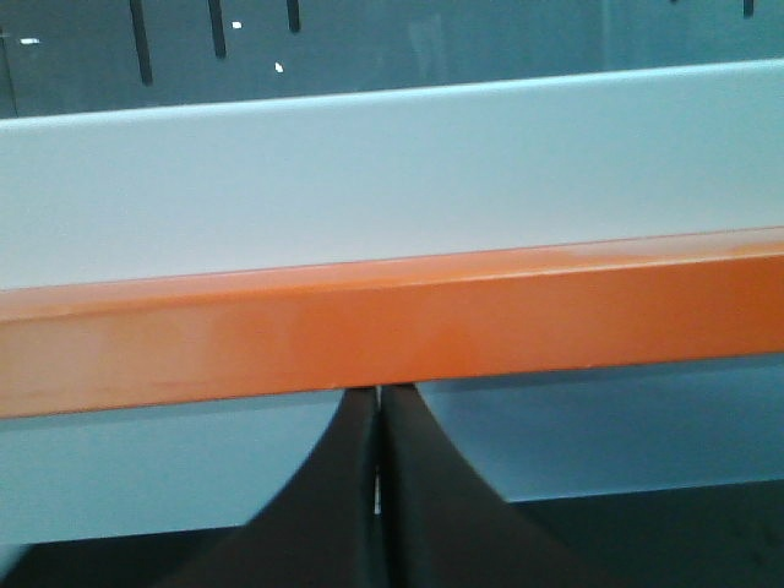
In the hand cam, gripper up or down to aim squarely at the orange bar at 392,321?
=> Up
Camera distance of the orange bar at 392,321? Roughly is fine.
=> 10cm
